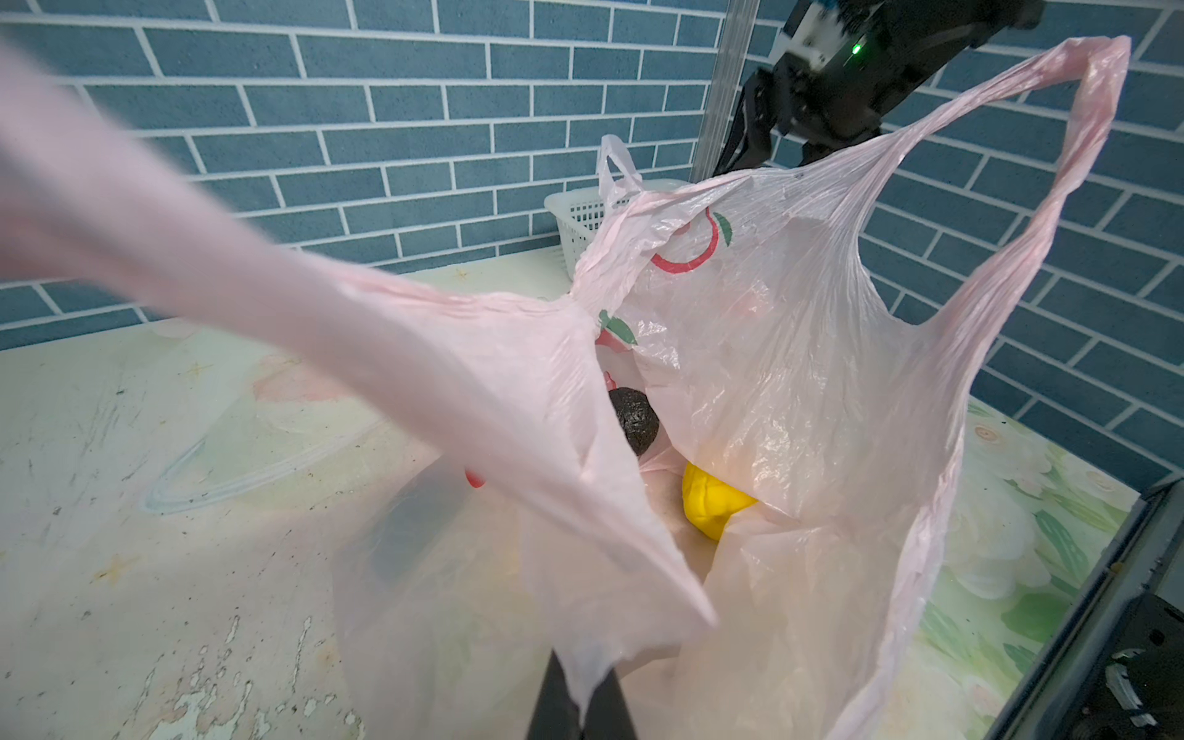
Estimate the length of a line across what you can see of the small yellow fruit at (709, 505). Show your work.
True size: about 3.8 cm
Edges: (697, 527), (722, 482)
Size in the image = sqrt((722 - 697)^2 + (527 - 482)^2) = 51 px
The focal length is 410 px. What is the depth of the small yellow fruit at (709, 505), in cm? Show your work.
Distance = focal length * true size / size in the image = 410 * 3.8 / 51 = 30.5 cm
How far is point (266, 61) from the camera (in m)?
0.449
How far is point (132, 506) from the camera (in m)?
0.328
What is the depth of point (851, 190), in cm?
21.7
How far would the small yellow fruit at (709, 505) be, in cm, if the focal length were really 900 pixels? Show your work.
Distance = focal length * true size / size in the image = 900 * 3.8 / 51 = 67.1 cm
